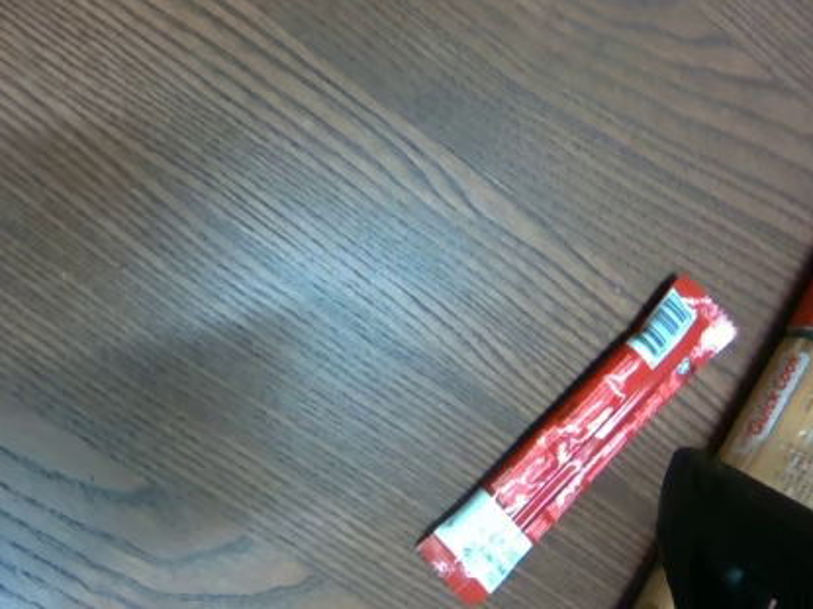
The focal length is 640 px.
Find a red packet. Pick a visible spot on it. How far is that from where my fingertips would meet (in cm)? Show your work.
Where the fingertips would meet: pixel (309, 483), depth ≈ 9.5 cm
Red packet: pixel (480, 541), depth ≈ 23.7 cm
Forward = object depth - fingertip depth = 23.7 - 9.5 = 14.2 cm
Right of the fingertips ≈ 6.3 cm
Down from the fingertips ≈ 7.2 cm
Distance = sqrt(forward^2 + right^2 + down^2) = sqrt(14.2^2 + 6.3^2 + 7.2^2) = 17.1 cm
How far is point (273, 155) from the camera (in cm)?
23.1
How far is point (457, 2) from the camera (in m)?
0.25
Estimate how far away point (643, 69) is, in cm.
26.7
